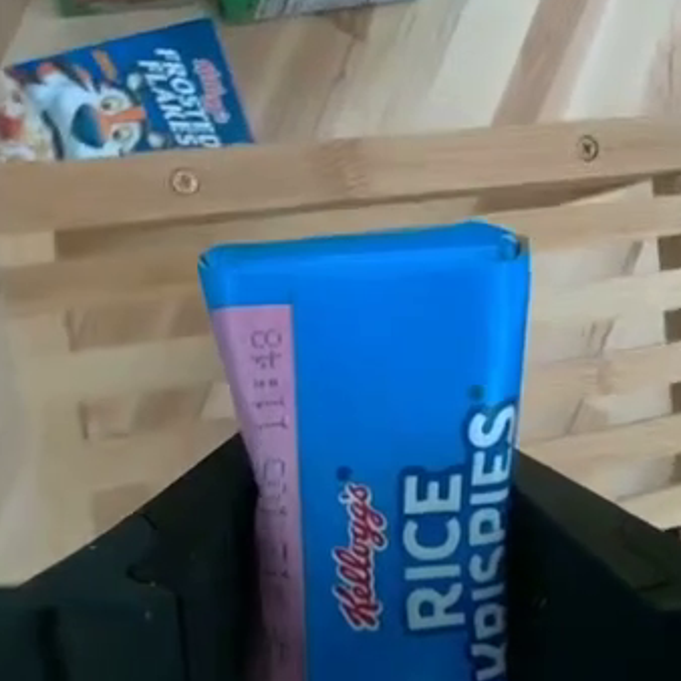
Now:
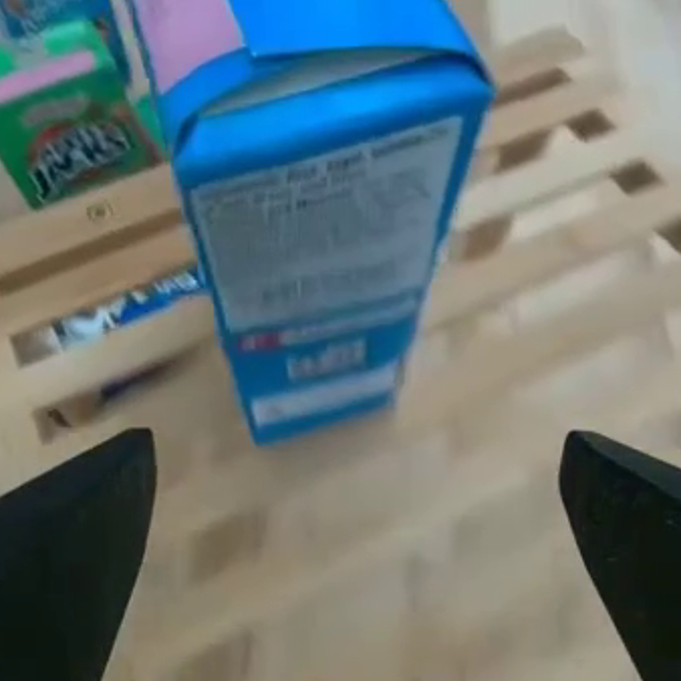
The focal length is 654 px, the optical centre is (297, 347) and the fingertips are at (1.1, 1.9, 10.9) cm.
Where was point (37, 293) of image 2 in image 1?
[100, 266]
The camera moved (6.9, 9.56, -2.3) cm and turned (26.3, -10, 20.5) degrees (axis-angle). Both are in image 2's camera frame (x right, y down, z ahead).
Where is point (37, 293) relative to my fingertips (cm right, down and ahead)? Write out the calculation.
Match in image 1: (100, 266)
Lens distortion: small
Without the rotation = (100, 266) rotated by (-26.3, 10, -20.5) degrees = (249, 625)
Shift in y = 625 - 293 = 332 px
Pixels from centre = 625 - 347 = 278 px
Depth = (focal length × move down - pixels from centre × move ahead) / shift = (654 × 9.56 - 278 × (-2.3)) / 332 = (6252.24 - (-639.4)) / 332 = 6891.64 / 332 = 20.8 cm
Right of the camera = (x - centre x) × depth / focal length = (37 - 297) × 20.8 / 654 = -8.3 cm
Down from the camera = (y - centre y) × depth / focal length = (293 - 347) × 20.8 / 654 = -1.7 cm
From the fingertips = (right, down, depth) - fingertips = (-8.3, -1.7, 20.8) - (1.1, 1.9, 10.9) = (-9.4, -3.6, 9.9) cm
Is that point where the fingertips would close? no
